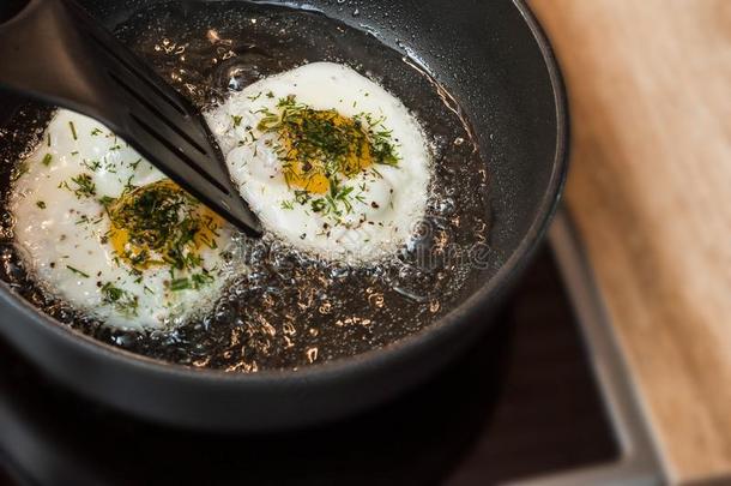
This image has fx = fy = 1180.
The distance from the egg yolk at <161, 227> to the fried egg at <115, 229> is 2 cm.
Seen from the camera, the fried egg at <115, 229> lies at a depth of 46 cm.
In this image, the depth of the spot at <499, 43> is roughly 50 cm.
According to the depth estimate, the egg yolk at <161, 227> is 45 cm from the camera.
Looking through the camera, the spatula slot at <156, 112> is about 45 cm away.
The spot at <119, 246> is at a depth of 45 cm.
